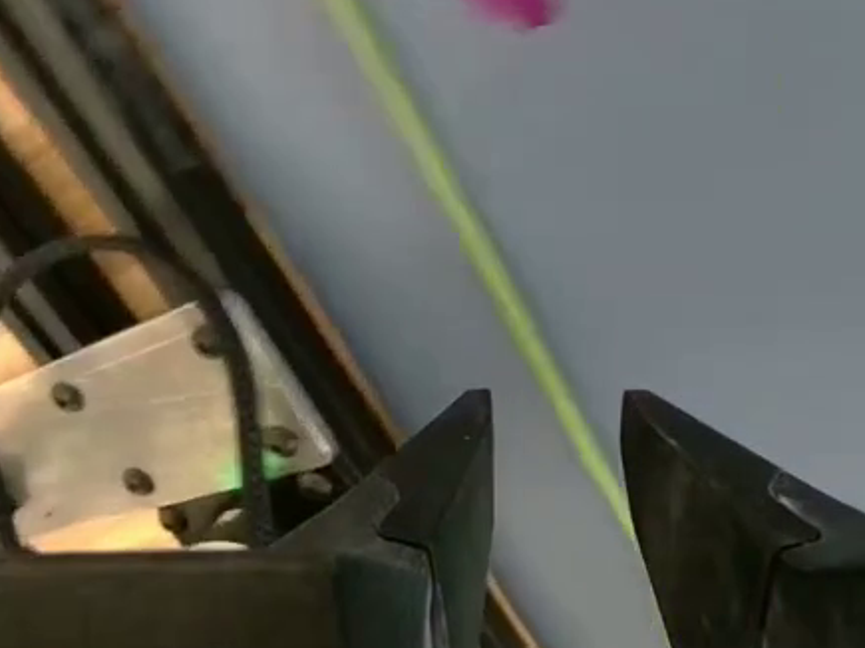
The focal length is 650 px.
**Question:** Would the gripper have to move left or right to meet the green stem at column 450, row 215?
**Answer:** left

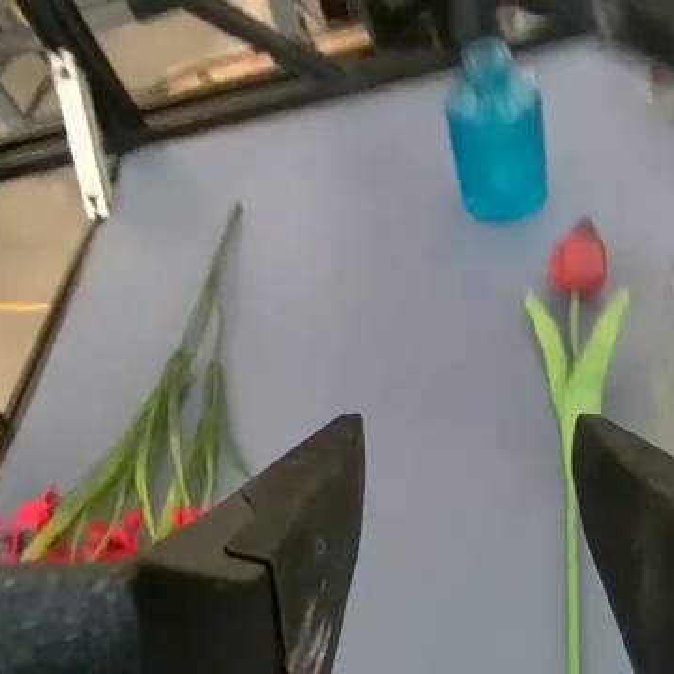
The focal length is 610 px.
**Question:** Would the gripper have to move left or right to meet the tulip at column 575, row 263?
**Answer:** right

